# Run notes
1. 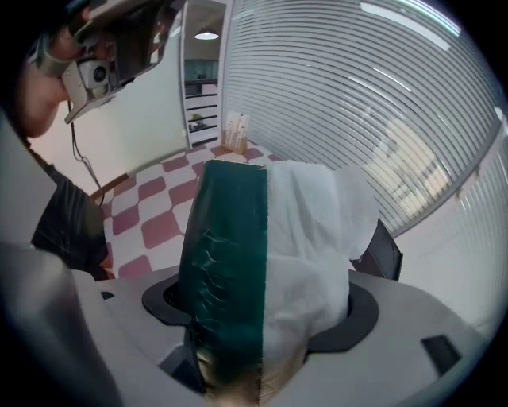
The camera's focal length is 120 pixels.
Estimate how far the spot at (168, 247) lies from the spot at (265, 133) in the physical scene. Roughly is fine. They're about 63 centimetres apart.
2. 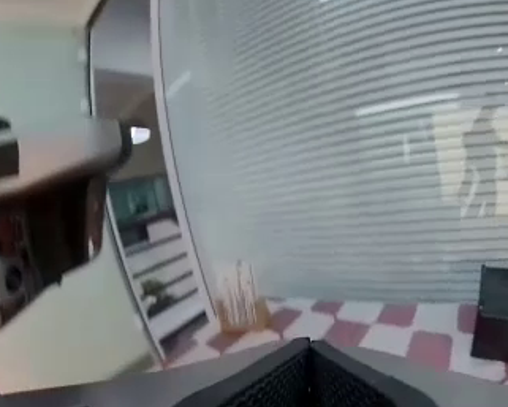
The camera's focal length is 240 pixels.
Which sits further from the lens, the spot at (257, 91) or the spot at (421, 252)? The spot at (257, 91) is the farther one.
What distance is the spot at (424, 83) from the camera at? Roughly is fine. The spot at (424, 83) sits about 37 centimetres away.
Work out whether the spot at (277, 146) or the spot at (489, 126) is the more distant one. The spot at (277, 146).
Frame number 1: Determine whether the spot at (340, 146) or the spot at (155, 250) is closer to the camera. Closer: the spot at (155, 250)
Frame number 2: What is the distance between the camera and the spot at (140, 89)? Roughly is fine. 191 centimetres.
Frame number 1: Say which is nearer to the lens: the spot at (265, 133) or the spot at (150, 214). It's the spot at (150, 214).
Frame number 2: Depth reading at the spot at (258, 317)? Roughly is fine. Close to 46 centimetres.
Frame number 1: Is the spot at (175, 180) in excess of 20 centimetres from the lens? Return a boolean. true
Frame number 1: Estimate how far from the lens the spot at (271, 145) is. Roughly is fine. Close to 58 centimetres.
